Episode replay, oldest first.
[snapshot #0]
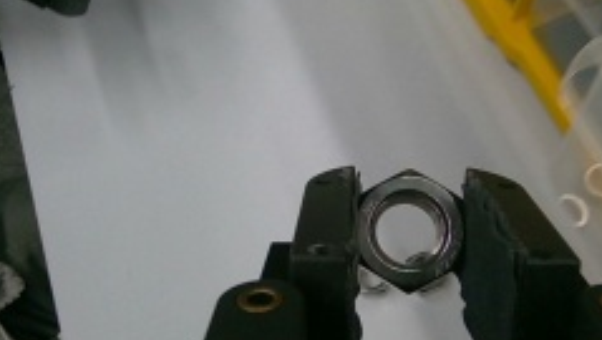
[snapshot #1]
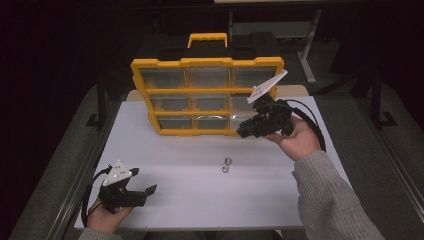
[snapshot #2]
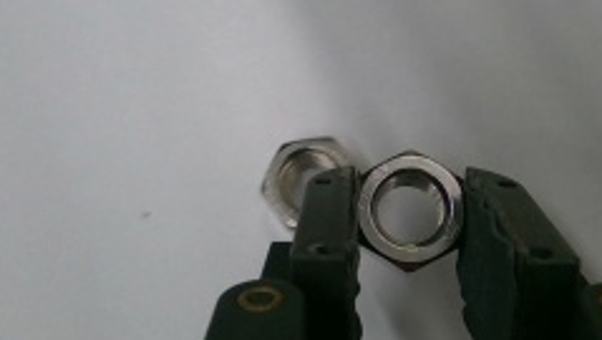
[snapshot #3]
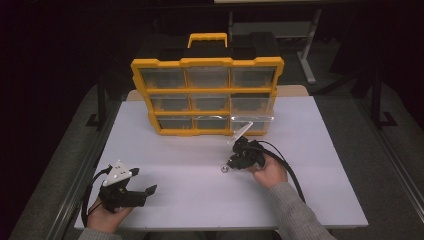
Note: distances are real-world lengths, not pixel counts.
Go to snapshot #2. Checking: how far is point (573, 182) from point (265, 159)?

~3.0 inches

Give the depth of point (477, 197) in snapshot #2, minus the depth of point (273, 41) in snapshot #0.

-11.7 inches

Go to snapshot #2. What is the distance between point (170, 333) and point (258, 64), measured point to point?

~2.8 inches

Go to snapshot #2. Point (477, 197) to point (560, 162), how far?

~2.0 inches

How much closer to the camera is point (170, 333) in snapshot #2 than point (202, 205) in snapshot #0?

8.3 inches

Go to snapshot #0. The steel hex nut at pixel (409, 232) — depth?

~12.3 inches

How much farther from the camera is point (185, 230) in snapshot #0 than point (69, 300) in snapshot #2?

7.9 inches

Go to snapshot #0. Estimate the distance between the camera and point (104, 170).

~14.4 inches

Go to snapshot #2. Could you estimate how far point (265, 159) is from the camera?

~5.5 inches

